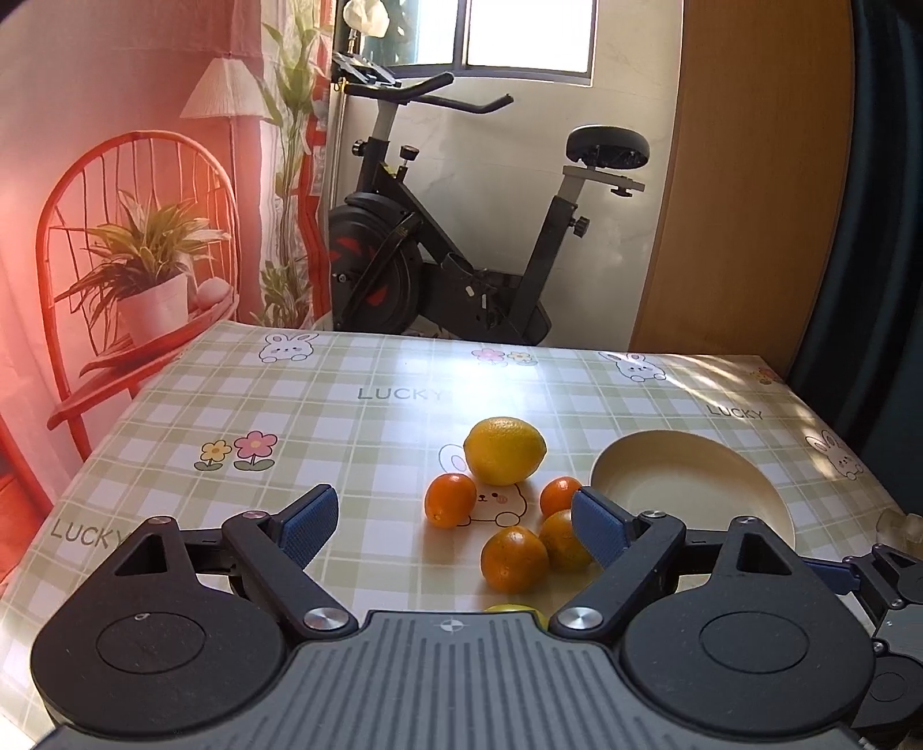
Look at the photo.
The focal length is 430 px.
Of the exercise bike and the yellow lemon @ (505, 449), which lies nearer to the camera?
The yellow lemon.

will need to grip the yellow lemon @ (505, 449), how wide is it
Approx. 0.063 metres.

